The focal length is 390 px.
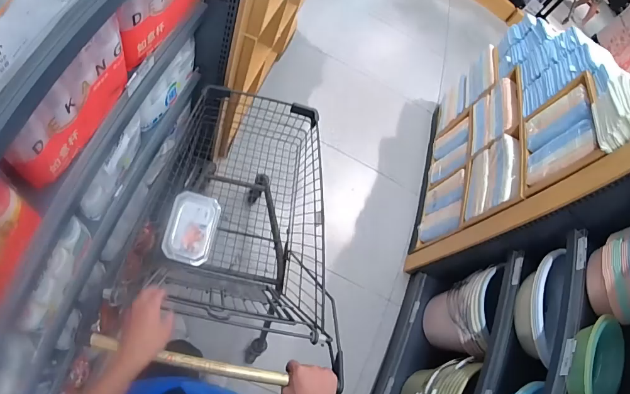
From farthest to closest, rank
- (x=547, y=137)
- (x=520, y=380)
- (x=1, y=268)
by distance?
(x=547, y=137) > (x=520, y=380) > (x=1, y=268)

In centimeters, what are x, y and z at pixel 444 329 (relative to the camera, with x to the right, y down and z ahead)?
(57.6, 53.4, 152.2)

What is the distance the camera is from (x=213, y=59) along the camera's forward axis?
1.097 m

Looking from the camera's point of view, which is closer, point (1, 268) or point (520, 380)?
point (1, 268)

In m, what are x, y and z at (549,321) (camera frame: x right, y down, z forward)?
(0.762, 0.350, 1.014)

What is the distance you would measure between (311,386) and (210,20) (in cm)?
91.1

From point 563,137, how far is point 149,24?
128.3 cm

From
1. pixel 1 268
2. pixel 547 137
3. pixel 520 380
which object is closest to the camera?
pixel 1 268

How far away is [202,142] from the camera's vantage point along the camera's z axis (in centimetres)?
137.6

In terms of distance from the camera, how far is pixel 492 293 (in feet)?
4.410

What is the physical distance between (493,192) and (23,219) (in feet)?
5.095

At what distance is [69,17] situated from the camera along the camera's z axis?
1.292 feet

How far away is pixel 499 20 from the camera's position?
10.355 feet

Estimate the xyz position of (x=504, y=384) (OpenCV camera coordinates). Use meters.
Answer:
(0.678, 0.589, 1.090)

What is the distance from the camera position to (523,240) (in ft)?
4.106

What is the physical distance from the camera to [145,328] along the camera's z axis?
57.0 centimetres

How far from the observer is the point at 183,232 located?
1163 millimetres

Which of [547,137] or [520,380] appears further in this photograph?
[547,137]

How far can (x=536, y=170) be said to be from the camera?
123.5 cm

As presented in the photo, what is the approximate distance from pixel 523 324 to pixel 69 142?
4.489 feet

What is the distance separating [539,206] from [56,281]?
1450 millimetres

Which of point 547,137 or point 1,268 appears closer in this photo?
point 1,268

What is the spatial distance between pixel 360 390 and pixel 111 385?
146.3 centimetres
